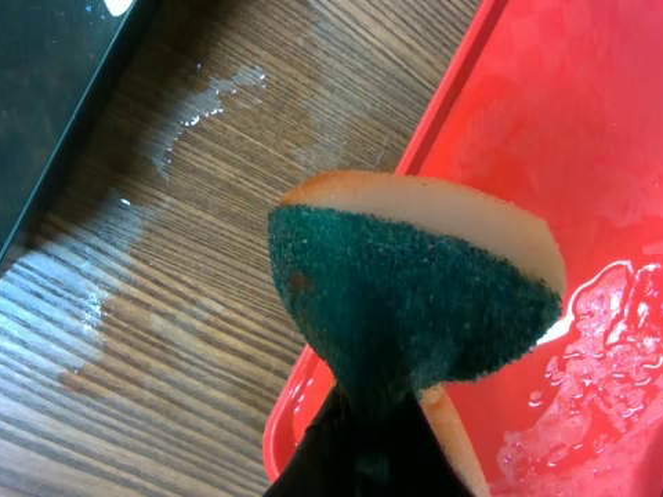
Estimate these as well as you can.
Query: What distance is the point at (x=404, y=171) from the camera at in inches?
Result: 7 inches
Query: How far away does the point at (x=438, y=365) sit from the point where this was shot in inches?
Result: 3 inches
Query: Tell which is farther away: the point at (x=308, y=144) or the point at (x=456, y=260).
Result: the point at (x=308, y=144)
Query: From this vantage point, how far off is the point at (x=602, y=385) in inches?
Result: 9 inches
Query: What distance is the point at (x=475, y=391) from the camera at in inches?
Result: 9 inches
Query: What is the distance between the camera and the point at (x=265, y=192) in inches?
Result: 7 inches
